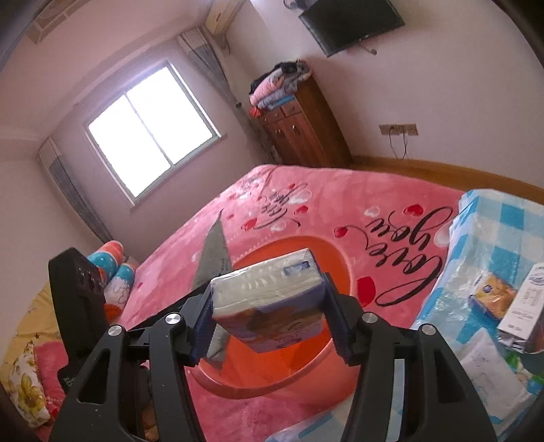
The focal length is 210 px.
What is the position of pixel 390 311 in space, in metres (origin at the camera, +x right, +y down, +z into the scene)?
(0.229, 0.170, 0.340)

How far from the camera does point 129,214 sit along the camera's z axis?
7.136 ft

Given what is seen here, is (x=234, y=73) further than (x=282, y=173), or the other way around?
(x=234, y=73)

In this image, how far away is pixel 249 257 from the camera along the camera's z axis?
31.5cm

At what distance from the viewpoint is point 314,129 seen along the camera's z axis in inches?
67.45

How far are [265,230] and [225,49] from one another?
2.713 meters

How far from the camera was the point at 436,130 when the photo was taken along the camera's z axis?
987 millimetres

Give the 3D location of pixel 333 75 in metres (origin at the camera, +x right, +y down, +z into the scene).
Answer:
(0.497, -1.246, 1.365)

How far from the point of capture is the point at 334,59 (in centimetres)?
122.1

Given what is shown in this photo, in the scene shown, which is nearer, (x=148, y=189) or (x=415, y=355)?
(x=415, y=355)

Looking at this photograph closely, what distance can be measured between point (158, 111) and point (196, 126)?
1.887 feet

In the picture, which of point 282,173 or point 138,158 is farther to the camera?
point 138,158

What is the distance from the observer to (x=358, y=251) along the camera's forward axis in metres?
0.508

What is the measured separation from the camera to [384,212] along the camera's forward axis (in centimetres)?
54.4

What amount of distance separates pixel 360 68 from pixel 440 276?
155.8 cm

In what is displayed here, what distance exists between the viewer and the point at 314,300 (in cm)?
9.6

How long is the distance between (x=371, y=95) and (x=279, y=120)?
1039 mm

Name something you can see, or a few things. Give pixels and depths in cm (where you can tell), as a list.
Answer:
- small tissue pack (269,306): 8.9 cm
- orange-and-blue snack packet (490,296)
- white carton (525,306)
- flat white wrapper (490,377)
- blue checked tablecloth (503,217)
